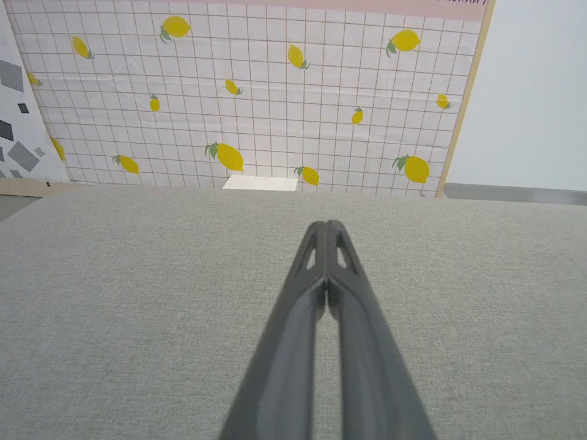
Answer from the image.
Input: What's the depth of the panel at pixel (268,91) in this frame, in centimetres?
Output: approx. 85.2 centimeters
Input: Next: the spot at pixel (51,209) or the spot at pixel (548,359), which is closer to the camera?
Output: the spot at pixel (548,359)
Input: From this vantage point, how far off is the spot at pixel (217,398), in centimetres?
Output: approx. 21.0 centimeters
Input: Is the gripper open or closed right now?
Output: It's closed.
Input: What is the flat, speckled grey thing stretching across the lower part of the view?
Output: It looks like a flat grey tabletop or work surface.
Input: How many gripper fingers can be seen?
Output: Two fingers.
